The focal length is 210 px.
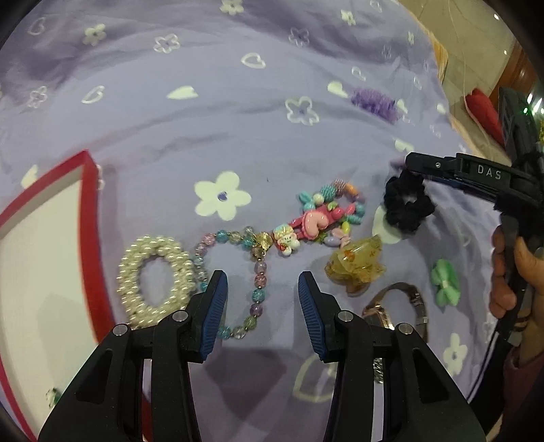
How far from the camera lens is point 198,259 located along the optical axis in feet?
0.440

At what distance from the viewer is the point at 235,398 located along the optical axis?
94 millimetres

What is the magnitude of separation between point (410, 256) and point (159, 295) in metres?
0.207

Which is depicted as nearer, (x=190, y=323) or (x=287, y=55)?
(x=190, y=323)

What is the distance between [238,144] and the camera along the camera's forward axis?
180mm

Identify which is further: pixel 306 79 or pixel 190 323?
pixel 306 79

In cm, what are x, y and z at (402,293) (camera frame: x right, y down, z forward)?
(11.6, 5.8, 14.0)

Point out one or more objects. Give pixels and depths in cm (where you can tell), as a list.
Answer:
- small green bow [445, 282]
- amber hair clip [355, 265]: 12.7 cm
- red-rimmed box [90, 238]: 11.3 cm
- bright plastic charm bracelet [323, 218]
- watch [394, 306]: 13.4 cm
- pearl bracelet [155, 279]

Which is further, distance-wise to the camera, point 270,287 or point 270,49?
point 270,49

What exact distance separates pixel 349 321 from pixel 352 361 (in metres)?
0.021

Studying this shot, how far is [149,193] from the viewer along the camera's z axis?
151 millimetres

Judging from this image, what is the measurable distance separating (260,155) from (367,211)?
0.108 m

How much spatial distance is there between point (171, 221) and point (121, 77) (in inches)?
9.80

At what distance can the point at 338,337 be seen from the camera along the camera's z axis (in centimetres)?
7.0

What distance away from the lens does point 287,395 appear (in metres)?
0.097

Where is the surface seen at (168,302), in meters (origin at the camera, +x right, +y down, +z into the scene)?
(-0.057, 0.048, 0.112)

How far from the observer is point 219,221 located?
0.148 meters

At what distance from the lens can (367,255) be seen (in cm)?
13.1
